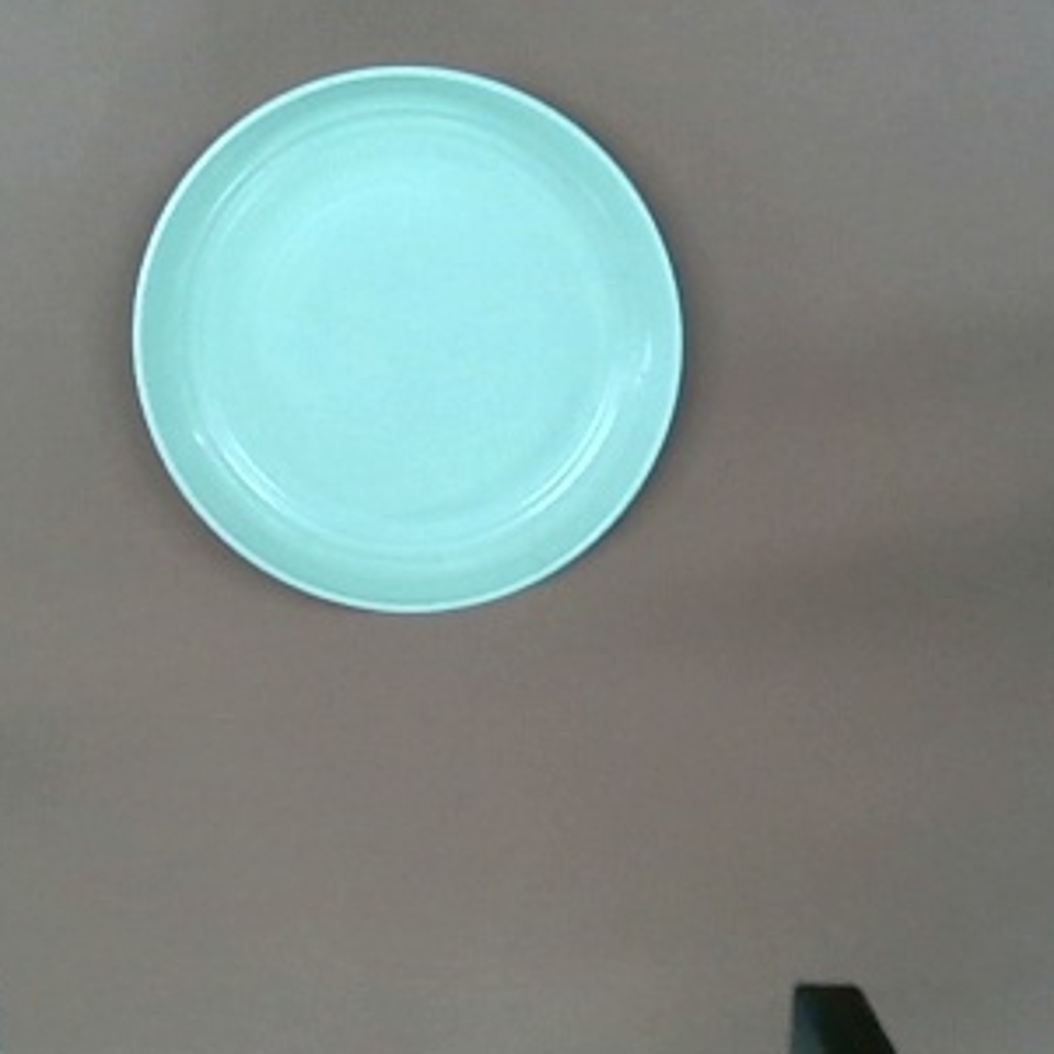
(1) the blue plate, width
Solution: 19.8 centimetres
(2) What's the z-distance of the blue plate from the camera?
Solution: 50.7 centimetres
